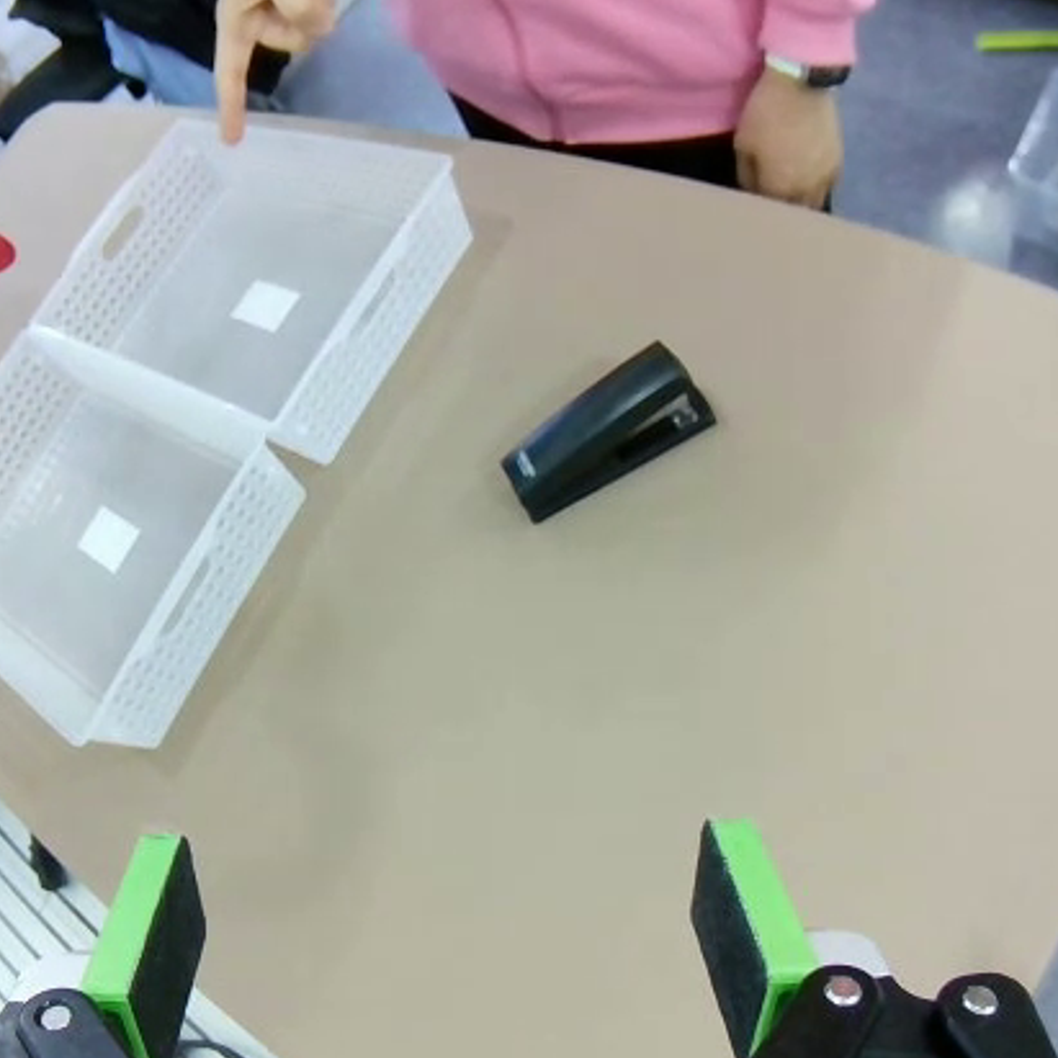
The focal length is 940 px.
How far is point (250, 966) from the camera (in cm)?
50.1
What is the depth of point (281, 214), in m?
0.701
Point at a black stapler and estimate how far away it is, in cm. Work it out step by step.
Position in the image: (642, 410)
Edges: (509, 483), (690, 379)
Span in the image = √((690 − 509)² + (483 − 379)²) = 209 px
Real span ≈ 11.2 cm
Distance = focal length × real span ÷ span in the image = 940 × 11.2 ÷ 209 = 50.4 cm
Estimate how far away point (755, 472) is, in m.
0.486
